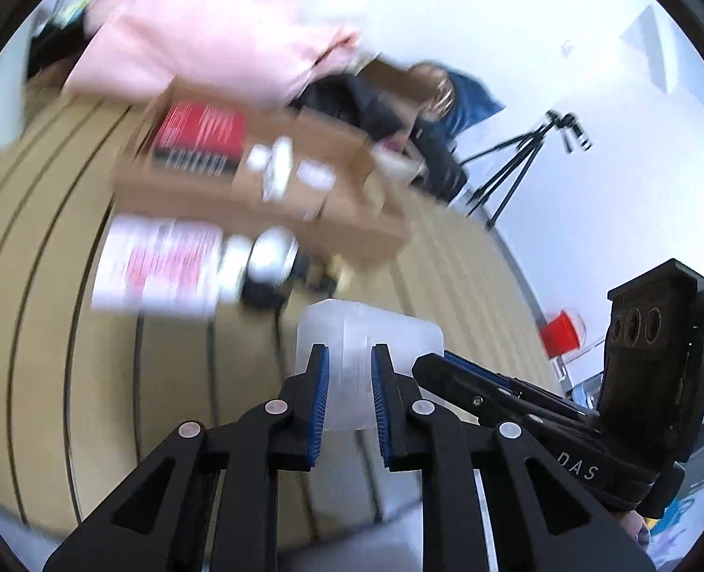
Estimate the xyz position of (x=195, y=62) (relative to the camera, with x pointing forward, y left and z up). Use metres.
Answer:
(0.240, 0.198, 0.284)

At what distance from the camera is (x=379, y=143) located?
1.714ft

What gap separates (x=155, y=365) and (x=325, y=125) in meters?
0.364

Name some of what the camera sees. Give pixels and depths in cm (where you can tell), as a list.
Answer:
- cardboard box [267,206]: 22.3 cm
- tripod [532,144]: 87.3 cm
- translucent white plastic container [365,332]

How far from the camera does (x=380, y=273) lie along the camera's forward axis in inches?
14.19

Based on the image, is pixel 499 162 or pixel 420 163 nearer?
pixel 420 163

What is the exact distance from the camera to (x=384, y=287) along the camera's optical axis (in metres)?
0.349

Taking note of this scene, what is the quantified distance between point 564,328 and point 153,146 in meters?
2.182

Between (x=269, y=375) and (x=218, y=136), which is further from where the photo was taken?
(x=218, y=136)

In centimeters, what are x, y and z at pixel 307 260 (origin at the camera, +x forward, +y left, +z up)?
(28.4, 4.5, 2.6)

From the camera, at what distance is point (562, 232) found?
5.803ft

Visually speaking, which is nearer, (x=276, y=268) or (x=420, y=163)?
(x=276, y=268)

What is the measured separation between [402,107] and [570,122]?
0.801 m

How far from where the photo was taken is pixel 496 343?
0.440 metres

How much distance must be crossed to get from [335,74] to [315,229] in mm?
348

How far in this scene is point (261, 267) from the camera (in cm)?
24.0

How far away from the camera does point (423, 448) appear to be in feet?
0.211

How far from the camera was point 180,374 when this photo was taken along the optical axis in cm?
17.2
